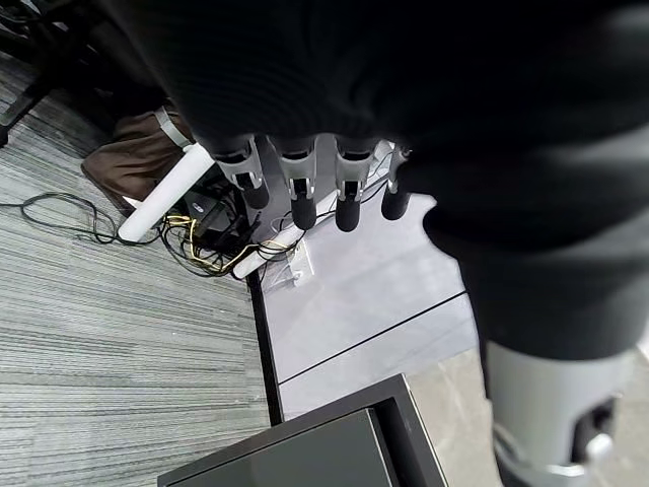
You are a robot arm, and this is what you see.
Query: Between the point at (269,349) and the point at (126,153), what's closest to the camera?
Result: The point at (126,153) is nearer the lens.
Query: Let me know the depth of the point at (86,422). In inches, please.
Result: The depth is 21.9 inches.
Query: In this picture, how far from the camera is the point at (72,156), in inches?
Result: I'd estimate 30.2 inches.
Query: distance camera the point at (7,194)
In inches, please.
Result: I'd say 24.2 inches.
Query: Looking at this photo, would you say the point at (284,282) is nearer to the camera than the point at (390,439)? Reply YES or NO.
Result: NO
Query: I want to know how far the point at (126,153) is from the point at (390,439). In inches, please.
Result: roughly 33.4 inches
